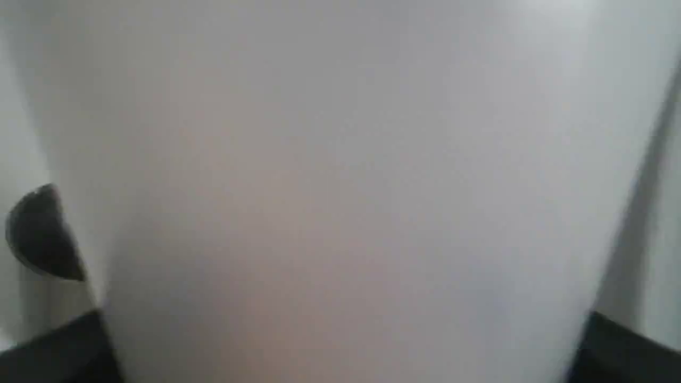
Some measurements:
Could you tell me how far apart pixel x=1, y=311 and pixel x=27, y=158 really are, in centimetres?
18.0 cm
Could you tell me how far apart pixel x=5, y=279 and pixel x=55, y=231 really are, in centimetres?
11.3 cm
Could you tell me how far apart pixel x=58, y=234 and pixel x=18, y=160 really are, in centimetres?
21.4 cm
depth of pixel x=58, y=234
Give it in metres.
0.314 m
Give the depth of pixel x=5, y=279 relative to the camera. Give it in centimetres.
37.8 cm
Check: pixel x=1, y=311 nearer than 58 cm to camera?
Yes
